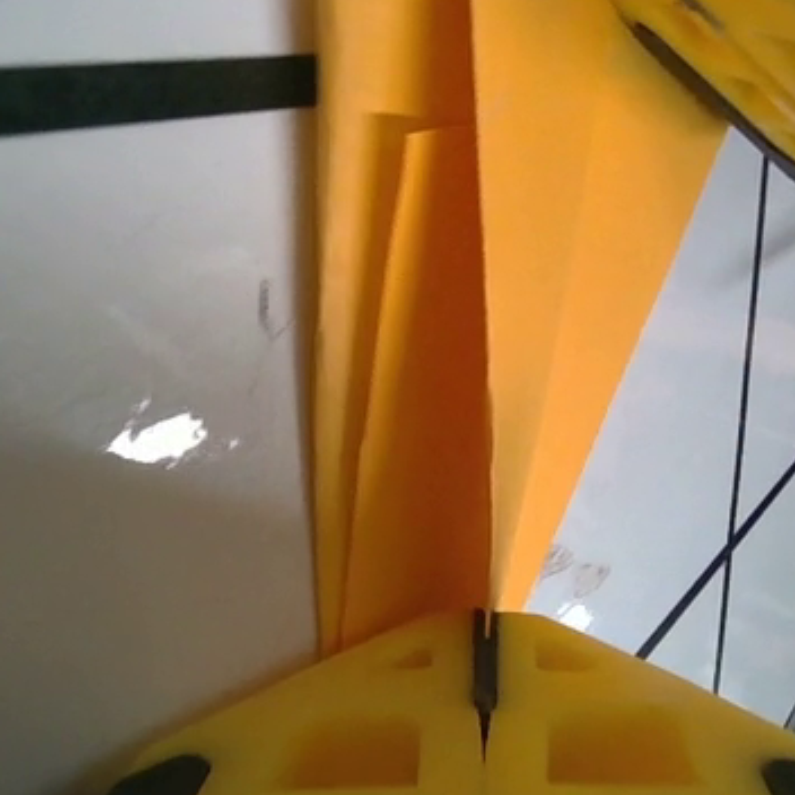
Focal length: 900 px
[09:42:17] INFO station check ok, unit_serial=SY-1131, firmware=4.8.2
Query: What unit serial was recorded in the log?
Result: The unit serial recorded is SY-1131.
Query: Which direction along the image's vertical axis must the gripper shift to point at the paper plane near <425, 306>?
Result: up
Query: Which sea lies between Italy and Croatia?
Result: The Adriatic Sea
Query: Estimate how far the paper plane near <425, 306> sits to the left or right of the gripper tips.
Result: 6 millimeters to the left
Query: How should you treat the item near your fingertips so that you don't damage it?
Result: Pinch it lightly along a fold so it doesn't crumple or tear.
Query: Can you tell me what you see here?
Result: A folded piece of orange paper sits by my yellow gripper fingers, above a glossy white surface marked with black lines.
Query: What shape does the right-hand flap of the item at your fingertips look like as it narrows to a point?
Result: Triangular
